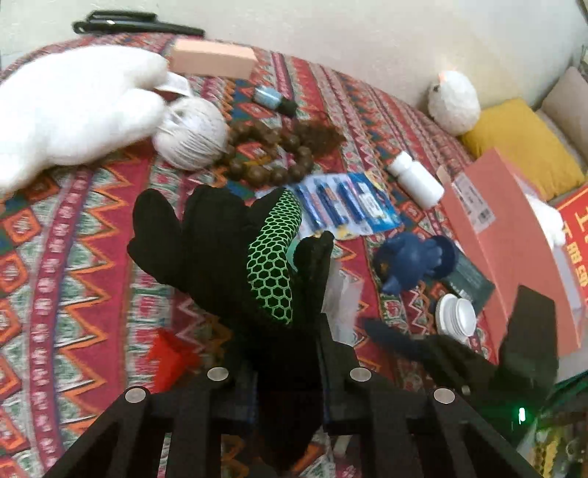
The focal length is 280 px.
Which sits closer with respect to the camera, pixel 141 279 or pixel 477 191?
pixel 141 279

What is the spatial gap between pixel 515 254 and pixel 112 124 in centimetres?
44.7

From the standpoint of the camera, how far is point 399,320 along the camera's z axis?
0.23m

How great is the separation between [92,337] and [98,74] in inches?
7.92

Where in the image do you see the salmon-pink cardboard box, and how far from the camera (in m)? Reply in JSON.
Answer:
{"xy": [515, 228], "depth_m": 0.272}

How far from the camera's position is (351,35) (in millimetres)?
473

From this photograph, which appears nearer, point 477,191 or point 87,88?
point 87,88

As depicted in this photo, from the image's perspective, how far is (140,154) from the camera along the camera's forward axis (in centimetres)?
21.0

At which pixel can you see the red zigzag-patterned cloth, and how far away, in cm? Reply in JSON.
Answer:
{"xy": [74, 257], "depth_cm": 14.7}

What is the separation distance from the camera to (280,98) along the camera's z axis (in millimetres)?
310

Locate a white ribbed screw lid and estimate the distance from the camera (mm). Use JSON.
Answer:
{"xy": [460, 314], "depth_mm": 244}

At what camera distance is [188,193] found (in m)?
0.21

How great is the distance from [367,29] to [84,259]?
668 millimetres

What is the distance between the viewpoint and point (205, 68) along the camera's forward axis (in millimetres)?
297

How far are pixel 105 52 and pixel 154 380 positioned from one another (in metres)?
0.27

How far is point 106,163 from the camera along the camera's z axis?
0.19 meters

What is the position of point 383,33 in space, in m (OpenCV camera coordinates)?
(0.203, -0.499, 0.466)

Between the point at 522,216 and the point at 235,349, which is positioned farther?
the point at 522,216

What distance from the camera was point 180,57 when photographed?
0.27 meters

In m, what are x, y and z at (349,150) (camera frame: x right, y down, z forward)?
(0.071, -0.128, 0.337)
